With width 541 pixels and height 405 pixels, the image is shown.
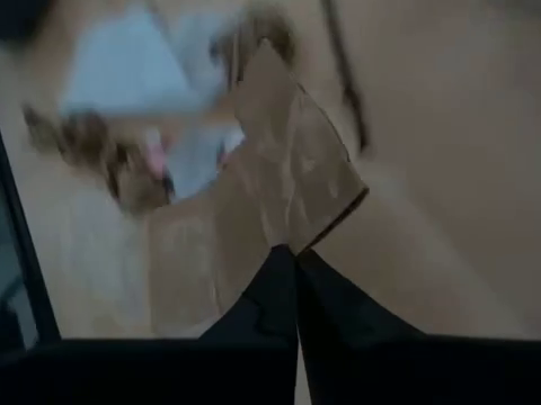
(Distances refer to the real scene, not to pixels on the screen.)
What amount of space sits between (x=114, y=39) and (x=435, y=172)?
264 mm

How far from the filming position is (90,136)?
0.26 metres

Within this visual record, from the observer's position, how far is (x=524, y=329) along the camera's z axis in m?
0.15

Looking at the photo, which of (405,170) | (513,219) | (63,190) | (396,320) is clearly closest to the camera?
(396,320)

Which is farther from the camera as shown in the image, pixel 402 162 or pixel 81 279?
pixel 81 279

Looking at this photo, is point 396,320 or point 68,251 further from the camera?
point 68,251

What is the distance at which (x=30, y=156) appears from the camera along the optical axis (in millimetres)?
313

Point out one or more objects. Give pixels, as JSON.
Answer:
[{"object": "cardboard scrap", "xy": [264, 192]}]

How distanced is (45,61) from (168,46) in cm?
16.0

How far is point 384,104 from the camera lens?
0.20 meters

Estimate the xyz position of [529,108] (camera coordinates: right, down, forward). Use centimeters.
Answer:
(11.8, -4.3, 17.0)

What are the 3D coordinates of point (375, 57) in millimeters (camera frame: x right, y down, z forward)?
(58, -80, 205)

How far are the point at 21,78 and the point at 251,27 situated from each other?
0.27 meters

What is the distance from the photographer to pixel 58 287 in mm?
265

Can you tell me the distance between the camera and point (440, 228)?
17.4cm

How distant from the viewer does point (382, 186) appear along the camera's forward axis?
18.9 cm

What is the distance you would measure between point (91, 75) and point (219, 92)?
0.13 meters

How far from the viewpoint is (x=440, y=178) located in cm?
17.9
